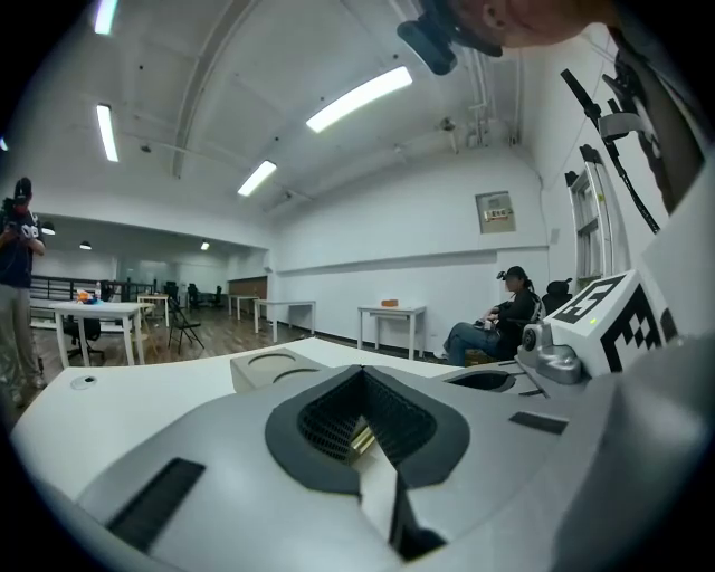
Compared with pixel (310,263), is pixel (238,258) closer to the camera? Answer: no
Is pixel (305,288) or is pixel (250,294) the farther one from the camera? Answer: Of pixel (305,288) and pixel (250,294), the one sitting further away is pixel (250,294).
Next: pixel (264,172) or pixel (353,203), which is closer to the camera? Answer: Looking at pixel (264,172) and pixel (353,203), what sits nearer the lens is pixel (264,172).
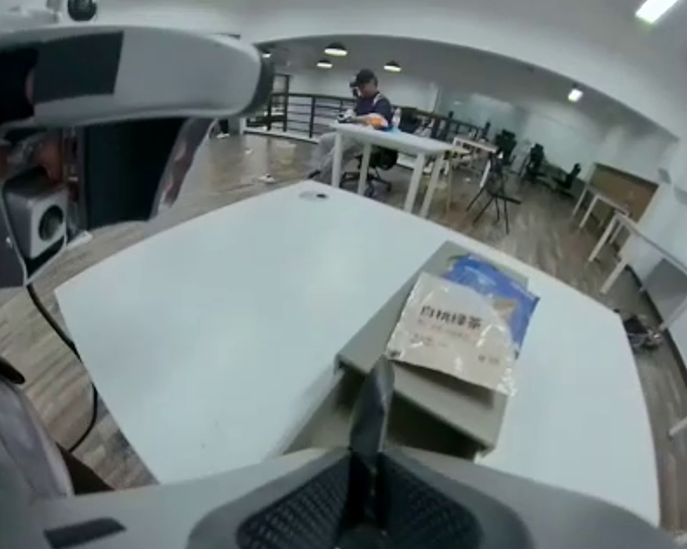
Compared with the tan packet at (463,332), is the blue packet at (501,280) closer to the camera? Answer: no
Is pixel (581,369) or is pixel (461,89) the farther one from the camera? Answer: Of pixel (581,369) and pixel (461,89), the one sitting further away is pixel (461,89).
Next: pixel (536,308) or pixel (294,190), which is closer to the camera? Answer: Looking at pixel (536,308) and pixel (294,190), what sits nearer the lens is pixel (536,308).
